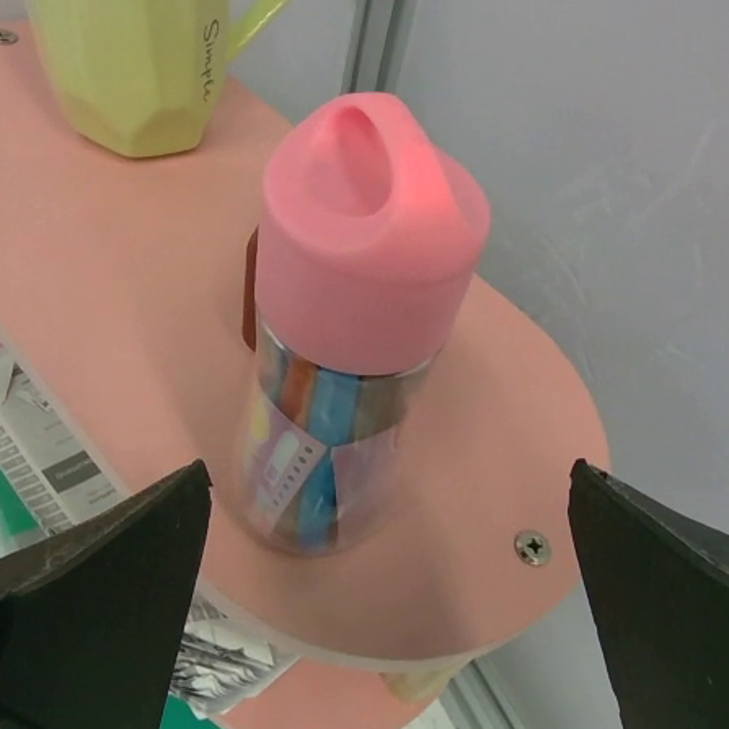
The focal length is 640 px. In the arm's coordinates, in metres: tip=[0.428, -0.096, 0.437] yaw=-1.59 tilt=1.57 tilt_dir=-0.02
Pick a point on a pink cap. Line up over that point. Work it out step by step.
Pink cap: pixel (374, 220)
Where the gripper would land: (386, 481)
Offset right in the picture ≈ -0.015 m
Offset up in the picture ≈ 0.006 m
Picture right, in the arm's axes = (cos(yaw), sin(yaw)) = (cos(-1.59), sin(-1.59)) = (-0.019, -1.000)
Picture up, in the arm's axes = (-sin(yaw), cos(yaw)) = (1.000, -0.019)
Move = offset right × picture right + offset up × picture up = -0.015 × (-0.019, -1.000) + 0.006 × (1.000, -0.019) = (0.006, 0.015) m
Target = tip + move = (0.428, -0.096) + (0.006, 0.015) = (0.434, -0.081) m
Distance to move = √(0.006² + 0.015²) = 0.016 m
Lined up to begin with (within 0.02 m)? 0.016 < 0.02, so yes
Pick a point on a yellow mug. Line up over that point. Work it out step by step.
Yellow mug: pixel (134, 66)
Where the gripper would land: (386, 481)
Offset right in the picture ≈ -0.100 m
Offset up in the picture ≈ 0.179 m
Picture right, in the arm's axes = (cos(yaw), sin(yaw)) = (cos(-1.59), sin(-1.59)) = (-0.019, -1.000)
Picture up, in the arm's axes = (-sin(yaw), cos(yaw)) = (1.000, -0.019)
Move = offset right × picture right + offset up × picture up = -0.100 × (-0.019, -1.000) + 0.179 × (1.000, -0.019) = (0.181, 0.097) m
Target = tip + move = (0.428, -0.096) + (0.181, 0.097) = (0.609, 0.001) m
Distance to move = √(0.181² + 0.097²) = 0.205 m
Lined up to begin with (within 0.02 m)? 0.205 ≥ 0.02, so no
